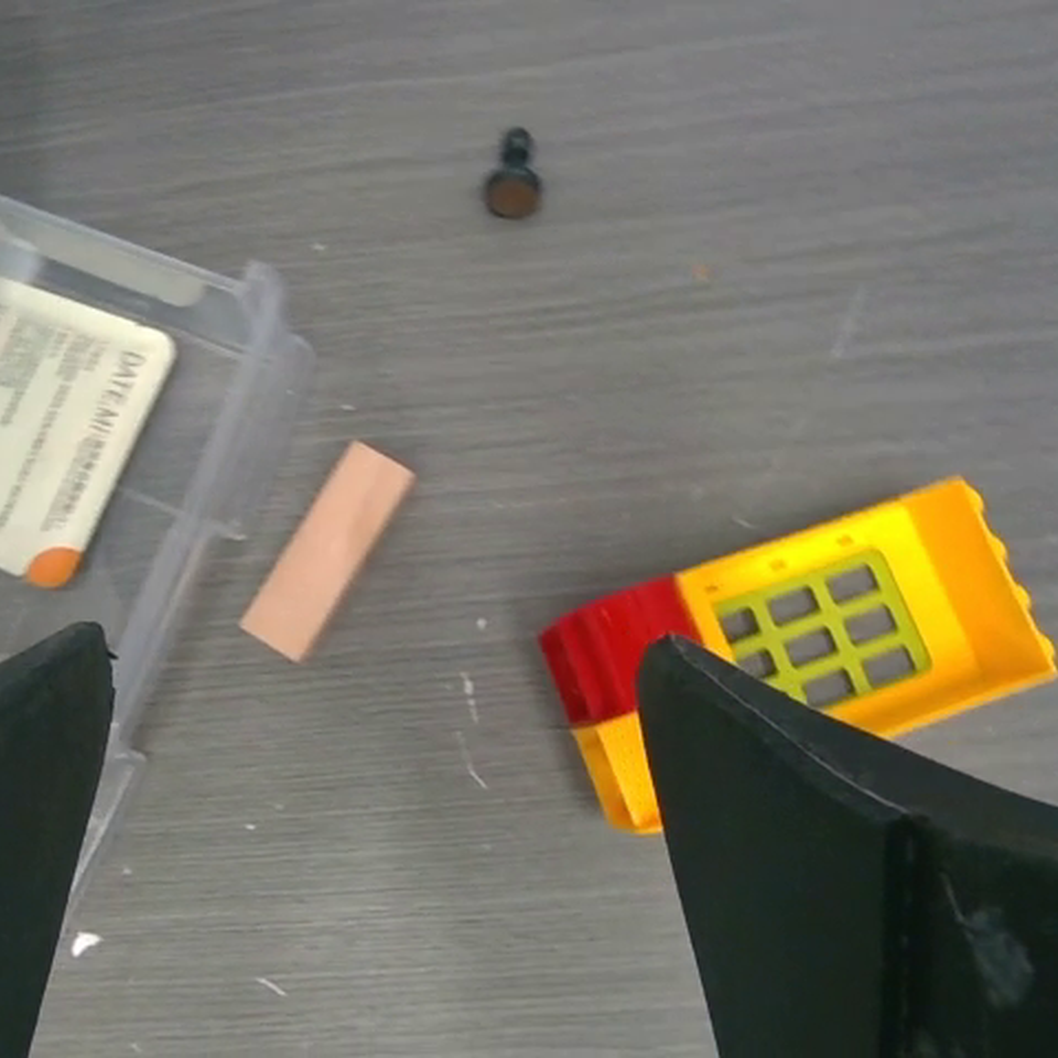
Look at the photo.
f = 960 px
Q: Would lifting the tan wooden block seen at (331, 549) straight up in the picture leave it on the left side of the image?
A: yes
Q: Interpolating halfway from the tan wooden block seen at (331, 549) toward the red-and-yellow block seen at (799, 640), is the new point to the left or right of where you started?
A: right
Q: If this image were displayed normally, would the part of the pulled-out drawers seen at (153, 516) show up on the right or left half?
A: left
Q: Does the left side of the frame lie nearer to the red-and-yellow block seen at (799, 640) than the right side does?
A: no
